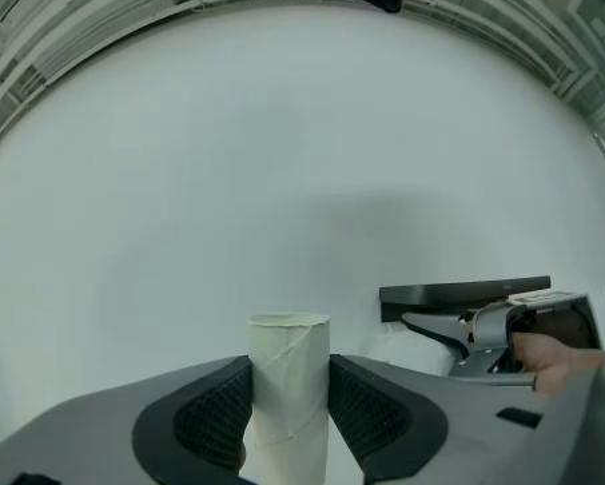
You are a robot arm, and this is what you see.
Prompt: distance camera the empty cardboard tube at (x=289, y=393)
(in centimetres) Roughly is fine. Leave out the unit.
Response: 7

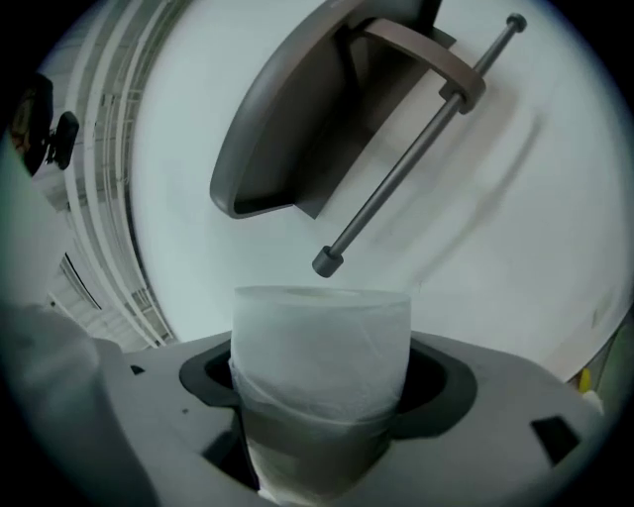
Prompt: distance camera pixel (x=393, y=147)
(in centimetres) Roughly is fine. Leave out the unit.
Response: 12

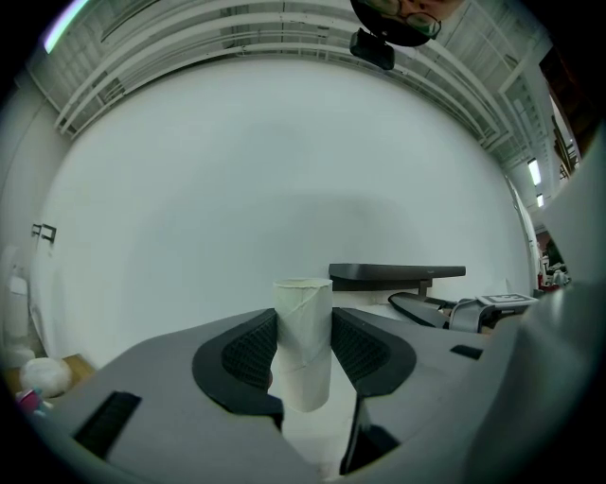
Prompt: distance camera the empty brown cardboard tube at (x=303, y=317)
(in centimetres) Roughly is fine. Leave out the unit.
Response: 8

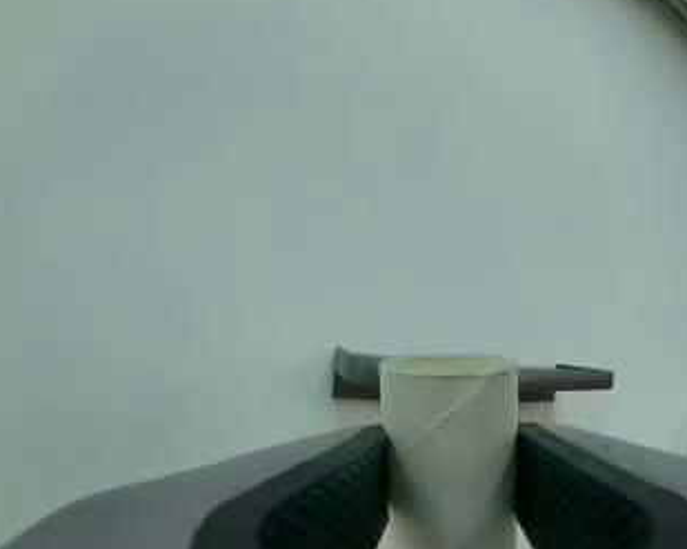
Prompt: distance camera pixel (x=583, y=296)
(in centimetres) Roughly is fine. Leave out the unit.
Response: 40

